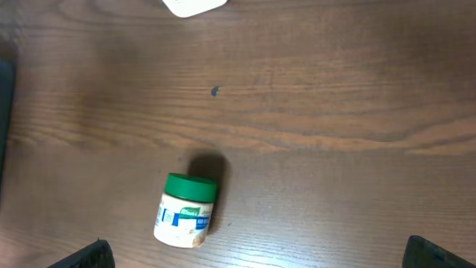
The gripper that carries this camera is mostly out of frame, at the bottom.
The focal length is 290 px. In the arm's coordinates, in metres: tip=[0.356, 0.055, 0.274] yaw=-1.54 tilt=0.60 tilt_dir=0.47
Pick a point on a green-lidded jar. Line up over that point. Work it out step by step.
Green-lidded jar: pixel (190, 191)
Spot straight below the gripper: (315, 209)
Gap right in the image ≈ -0.145 m
Gap up in the image ≈ 0.021 m
Image right, in the arm's axes = (cos(yaw), sin(yaw)) = (cos(-1.54), sin(-1.54)) = (0.031, -1.000)
Image up, in the arm's axes = (-sin(yaw), cos(yaw)) = (1.000, 0.031)
Move = gap right × image right + gap up × image up = -0.145 × (0.031, -1.000) + 0.021 × (1.000, 0.031) = (0.017, 0.146) m
New position = tip + move = (0.356, 0.055) + (0.017, 0.146) = (0.373, 0.201) m
Length of the move = √(0.017² + 0.146²) = 0.147 m
Lined up before the move (within 0.02 m)? 0.147 ≥ 0.02, so no
